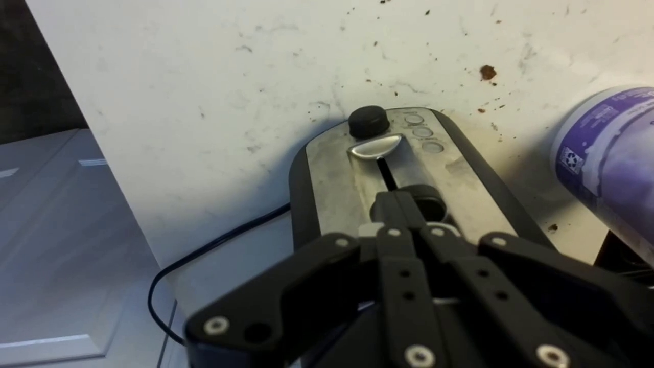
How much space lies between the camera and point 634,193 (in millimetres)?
266

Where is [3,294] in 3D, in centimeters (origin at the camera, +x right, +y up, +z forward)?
(-57.2, -19.3, 66.0)

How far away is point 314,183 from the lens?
252 millimetres

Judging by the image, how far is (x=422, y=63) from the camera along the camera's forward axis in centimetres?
29.1

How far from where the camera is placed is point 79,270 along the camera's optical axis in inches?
27.64

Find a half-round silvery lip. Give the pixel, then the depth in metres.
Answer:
[376,146], 0.258 metres

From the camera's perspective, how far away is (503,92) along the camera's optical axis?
12.34 inches

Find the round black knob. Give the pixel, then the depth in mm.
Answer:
(435,202), 186 mm

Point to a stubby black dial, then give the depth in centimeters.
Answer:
(368,121), 25.9 centimeters

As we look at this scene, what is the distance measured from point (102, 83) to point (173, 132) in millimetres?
58

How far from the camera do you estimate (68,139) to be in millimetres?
1180

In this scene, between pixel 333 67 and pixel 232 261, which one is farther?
pixel 232 261

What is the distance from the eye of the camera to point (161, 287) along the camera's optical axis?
587 millimetres

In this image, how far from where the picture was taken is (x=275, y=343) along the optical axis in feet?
0.285

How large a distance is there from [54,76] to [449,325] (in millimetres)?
1409

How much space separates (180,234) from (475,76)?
0.973ft

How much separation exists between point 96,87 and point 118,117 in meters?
0.025

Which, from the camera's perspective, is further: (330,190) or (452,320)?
(330,190)

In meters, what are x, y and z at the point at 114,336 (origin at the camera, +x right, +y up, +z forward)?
(-0.333, -0.236, 0.584)

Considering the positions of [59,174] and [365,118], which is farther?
[59,174]
